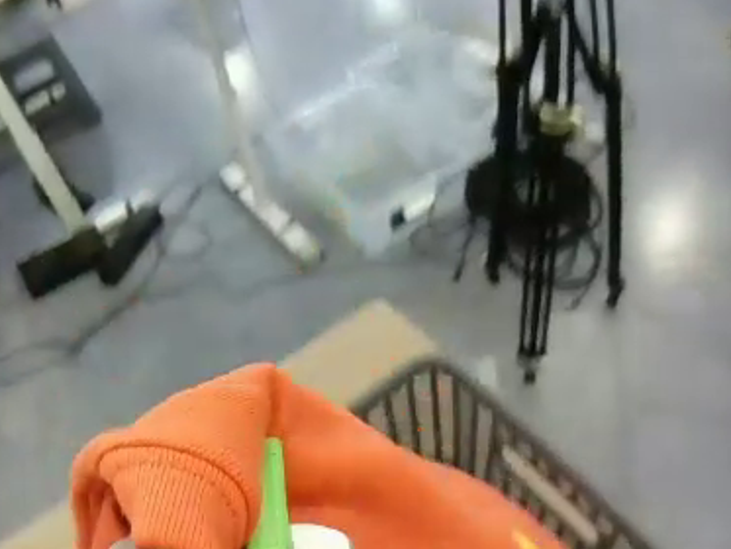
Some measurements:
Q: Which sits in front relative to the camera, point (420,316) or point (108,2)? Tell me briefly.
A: Looks like point (420,316).
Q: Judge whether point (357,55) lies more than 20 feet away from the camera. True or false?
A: False
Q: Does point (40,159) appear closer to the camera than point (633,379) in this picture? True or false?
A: False
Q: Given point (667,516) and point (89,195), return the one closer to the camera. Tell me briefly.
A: Point (667,516).
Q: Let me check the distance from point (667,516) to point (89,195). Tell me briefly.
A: 6.3 feet or so.
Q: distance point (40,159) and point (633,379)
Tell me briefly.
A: 5.3 feet or so.
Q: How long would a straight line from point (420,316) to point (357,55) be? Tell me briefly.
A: My estimate is 3.9 feet.
